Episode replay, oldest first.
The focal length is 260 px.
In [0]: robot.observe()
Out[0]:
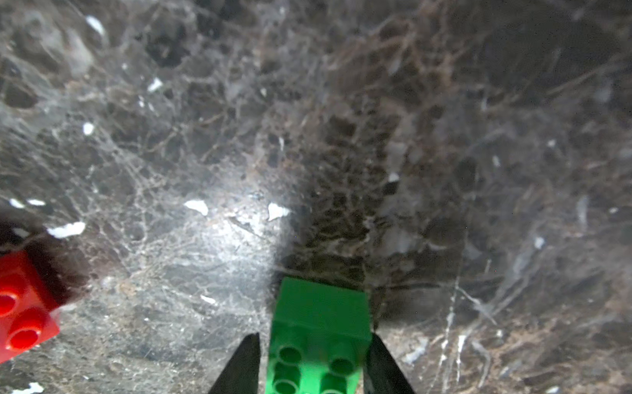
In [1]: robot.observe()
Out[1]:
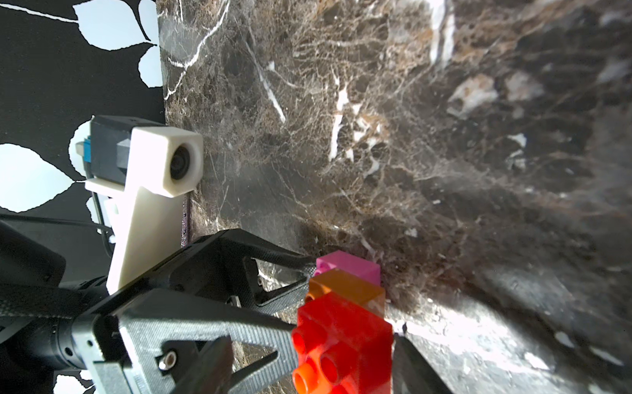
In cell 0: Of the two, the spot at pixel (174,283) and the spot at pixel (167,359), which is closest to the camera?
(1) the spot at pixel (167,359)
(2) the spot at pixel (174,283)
2
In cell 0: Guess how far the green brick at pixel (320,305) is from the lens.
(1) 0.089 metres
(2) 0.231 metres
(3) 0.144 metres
1
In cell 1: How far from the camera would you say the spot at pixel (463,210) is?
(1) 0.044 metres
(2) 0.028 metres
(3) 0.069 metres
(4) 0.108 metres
4
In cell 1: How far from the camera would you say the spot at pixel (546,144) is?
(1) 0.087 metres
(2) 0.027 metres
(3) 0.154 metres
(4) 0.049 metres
1
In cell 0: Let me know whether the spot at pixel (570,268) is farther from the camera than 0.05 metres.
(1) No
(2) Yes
2
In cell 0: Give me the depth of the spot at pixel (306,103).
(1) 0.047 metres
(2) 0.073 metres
2
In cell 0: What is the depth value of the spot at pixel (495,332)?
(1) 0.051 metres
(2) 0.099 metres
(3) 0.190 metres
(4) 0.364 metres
2
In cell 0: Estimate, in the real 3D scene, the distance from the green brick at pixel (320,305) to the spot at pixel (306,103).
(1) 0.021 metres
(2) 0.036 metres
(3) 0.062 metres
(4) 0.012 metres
3
